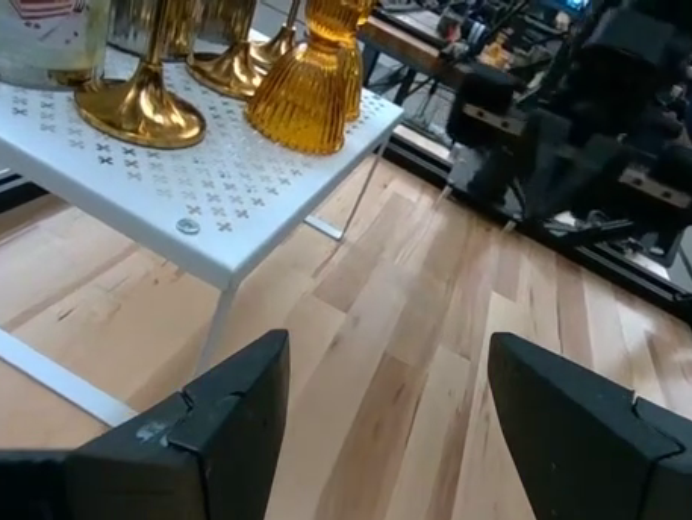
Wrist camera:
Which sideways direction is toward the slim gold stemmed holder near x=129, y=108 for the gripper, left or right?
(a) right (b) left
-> (b)
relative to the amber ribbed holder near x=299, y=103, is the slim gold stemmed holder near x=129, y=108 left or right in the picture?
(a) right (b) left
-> (b)
